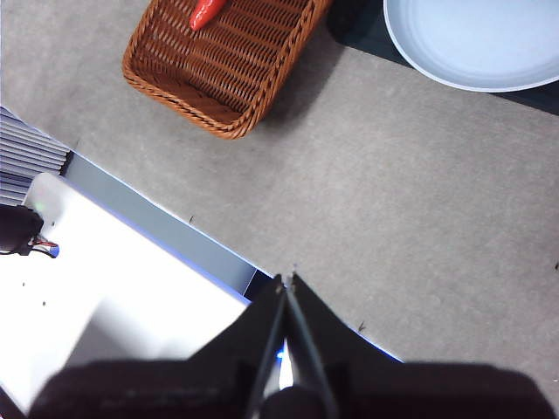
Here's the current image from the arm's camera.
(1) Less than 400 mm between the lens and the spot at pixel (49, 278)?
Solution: no
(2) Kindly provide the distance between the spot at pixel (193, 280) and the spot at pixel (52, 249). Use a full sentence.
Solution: A straight line from the spot at pixel (193, 280) to the spot at pixel (52, 249) would be 221 mm long.
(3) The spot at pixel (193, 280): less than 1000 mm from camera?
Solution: yes
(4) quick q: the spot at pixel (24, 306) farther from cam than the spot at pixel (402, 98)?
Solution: yes
